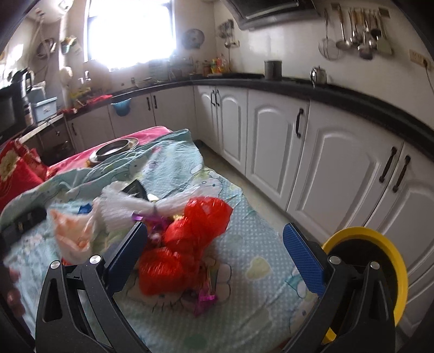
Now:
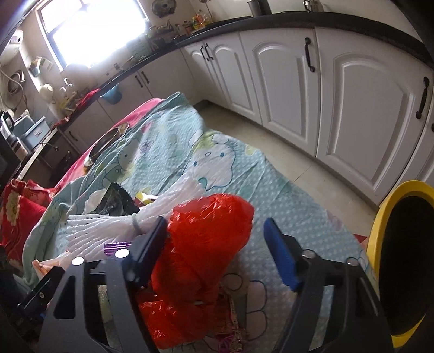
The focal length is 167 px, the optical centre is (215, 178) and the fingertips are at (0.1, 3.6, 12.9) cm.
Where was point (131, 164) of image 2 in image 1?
[139, 174]
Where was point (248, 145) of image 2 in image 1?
[232, 184]
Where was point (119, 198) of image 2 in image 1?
[141, 190]
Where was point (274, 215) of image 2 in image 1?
[242, 226]
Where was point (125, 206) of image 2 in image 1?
[144, 197]
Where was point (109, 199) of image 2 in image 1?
[132, 188]
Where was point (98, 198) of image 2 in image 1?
[120, 186]
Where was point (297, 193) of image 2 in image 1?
[259, 218]
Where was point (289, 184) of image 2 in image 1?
[255, 211]
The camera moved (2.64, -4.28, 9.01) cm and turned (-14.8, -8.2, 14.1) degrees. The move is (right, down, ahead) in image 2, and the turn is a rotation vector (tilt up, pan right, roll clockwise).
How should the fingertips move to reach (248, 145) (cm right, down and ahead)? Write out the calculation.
Same point in image 1: (232, 184)
Lens distortion: too large to triangulate
Depth by eye ≈ 23.4 cm
Right of the camera = (x − centre x) × depth ÷ focal length = (248 − 215) × 23.4 ÷ 167 = 4.6 cm
Down from the camera = (y − centre y) × depth ÷ focal length = (145 − 178) × 23.4 ÷ 167 = -4.6 cm
From the fingertips = (right, down, depth) − fingertips = (4.6, -4.6, 23.4) − (0.1, 3.6, 12.9) = (4.5, -8.2, 10.5) cm
Would closing now pinch that exact spot? no
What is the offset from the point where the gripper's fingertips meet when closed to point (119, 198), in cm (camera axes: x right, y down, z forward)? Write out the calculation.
Same point in image 1: (141, 190)
Lens distortion: too large to triangulate
Depth by eye ≈ 16.2 cm
Right of the camera ≈ -10.6 cm
Down from the camera ≈ 2.2 cm
From the fingertips = (right, down, depth) − fingertips = (-10.6, 2.2, 16.2) − (0.1, 3.6, 12.9) = (-10.7, -1.4, 3.3) cm
Would closing now pinch that exact spot? no
